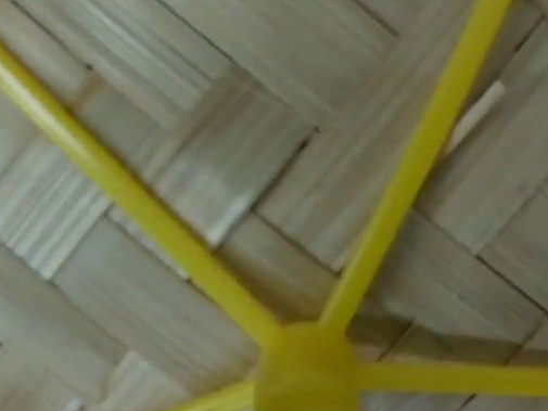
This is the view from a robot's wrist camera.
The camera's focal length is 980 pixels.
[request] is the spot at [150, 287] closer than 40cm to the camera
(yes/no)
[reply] yes
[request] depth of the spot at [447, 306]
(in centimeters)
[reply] ~15.7cm
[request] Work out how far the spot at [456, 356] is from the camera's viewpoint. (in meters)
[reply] ~0.159m
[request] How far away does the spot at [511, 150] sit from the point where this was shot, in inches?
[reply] ~5.8in
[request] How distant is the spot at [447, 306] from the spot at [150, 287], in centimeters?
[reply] ~4.8cm
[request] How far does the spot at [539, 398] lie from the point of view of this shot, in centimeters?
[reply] ~16.2cm
